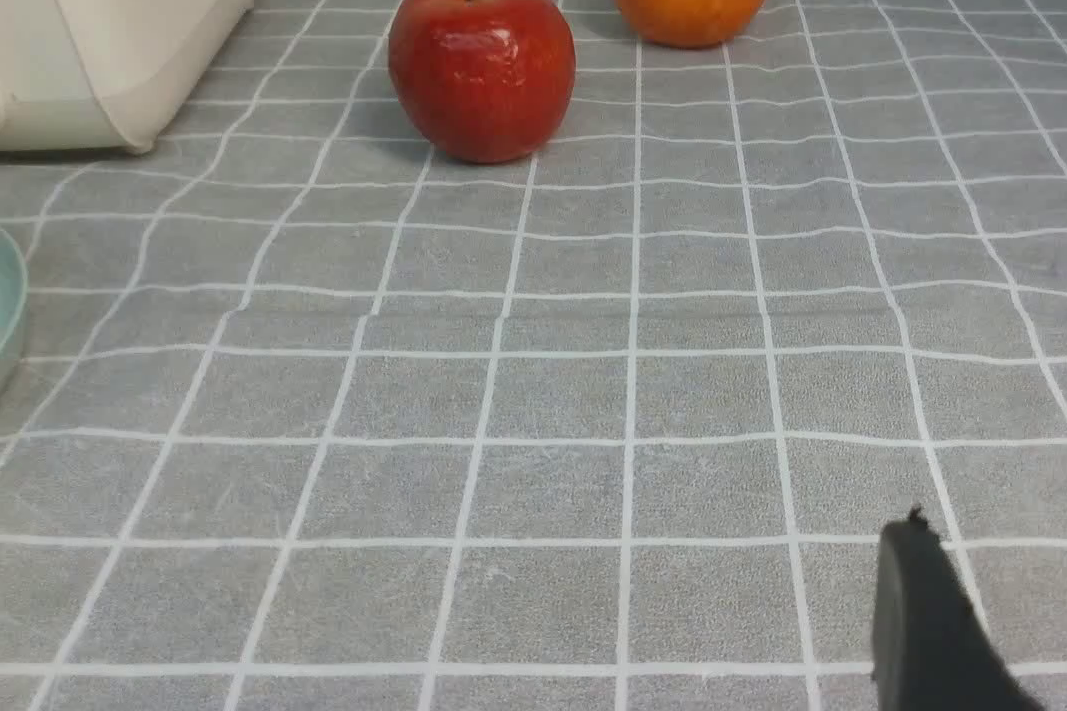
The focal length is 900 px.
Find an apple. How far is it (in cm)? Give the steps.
Location: (482, 71)
Edges: (391, 77), (574, 77)
Size in the image = 574 - 391 = 183 px
Real size ≈ 8.0 cm
Distance from the camera = focal length · real size / size in the image = 900 · 8.0 / 183 = 39.3 cm
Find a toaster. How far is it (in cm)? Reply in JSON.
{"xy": [108, 61], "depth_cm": 39.3}
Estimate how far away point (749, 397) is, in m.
0.318
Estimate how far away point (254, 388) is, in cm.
32.2
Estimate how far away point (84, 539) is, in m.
0.274
